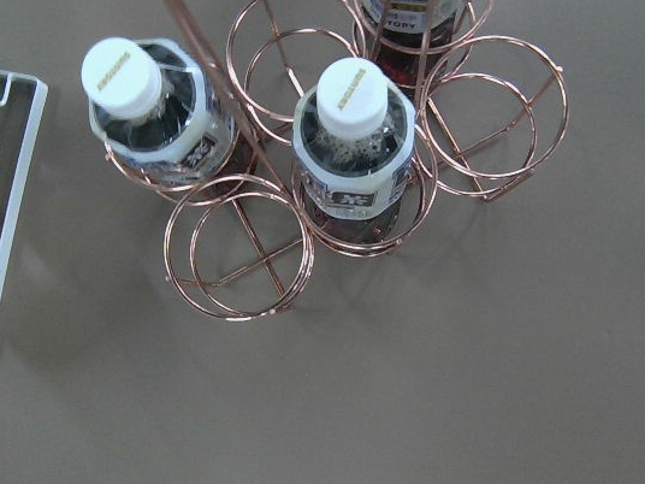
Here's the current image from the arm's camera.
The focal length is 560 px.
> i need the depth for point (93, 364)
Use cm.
About 44.5 cm.
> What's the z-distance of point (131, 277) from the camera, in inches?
Close to 17.7 in.
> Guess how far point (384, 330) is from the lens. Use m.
Approximately 0.433 m.
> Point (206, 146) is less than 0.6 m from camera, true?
Yes
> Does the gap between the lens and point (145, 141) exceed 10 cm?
Yes
